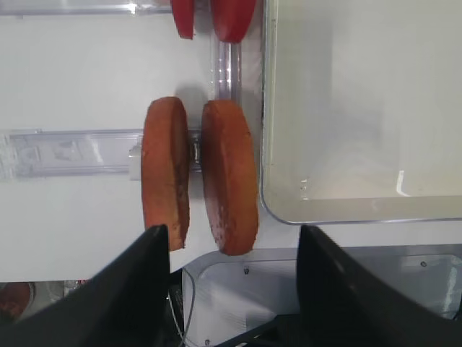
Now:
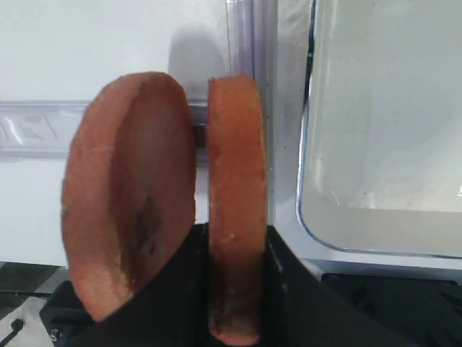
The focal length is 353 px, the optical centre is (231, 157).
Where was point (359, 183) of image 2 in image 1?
[296, 183]
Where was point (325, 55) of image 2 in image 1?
[269, 97]
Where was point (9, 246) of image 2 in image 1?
[14, 265]
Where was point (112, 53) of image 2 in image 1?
[135, 96]
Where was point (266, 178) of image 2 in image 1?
[250, 137]
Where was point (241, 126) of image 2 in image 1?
[235, 114]
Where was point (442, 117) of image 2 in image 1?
[339, 135]
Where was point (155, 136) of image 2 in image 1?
[180, 130]
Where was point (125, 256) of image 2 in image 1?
[176, 182]
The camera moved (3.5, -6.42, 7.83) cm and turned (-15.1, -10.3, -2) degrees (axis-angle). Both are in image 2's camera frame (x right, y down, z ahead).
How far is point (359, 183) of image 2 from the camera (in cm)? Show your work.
Same point in image 1: (296, 183)
Lens distortion: small
Corrected for the turn = (296, 183) rotated by (15.1, 10.3, 2) degrees = (367, 91)
Shift in y = 91 - 183 = -92 px
Pixels from centre = 91 - 157 = -66 px
Depth = (focal length * move down - pixels from centre * move ahead) / shift = (353 * (-6.42) - (-66) * 7.83) / (-92) = (-2266.26 - (-516.78)) / (-92) = -1749.48 / (-92) = 19.0 cm
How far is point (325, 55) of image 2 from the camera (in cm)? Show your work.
Same point in image 1: (269, 97)
Lens distortion: small
Corrected for the turn = (269, 97) rotated by (15.1, 10.3, 2) degrees = (346, -8)
Shift in y = -8 - 55 = -63 px
Pixels from centre = -8 - 157 = -165 px
Depth = (focal length * move down - pixels from centre * move ahead) / shift = (353 * (-6.42) - (-165) * 7.83) / (-63) = (-2266.26 - (-1291.95)) / (-63) = -974.31 / (-63) = 15.5 cm
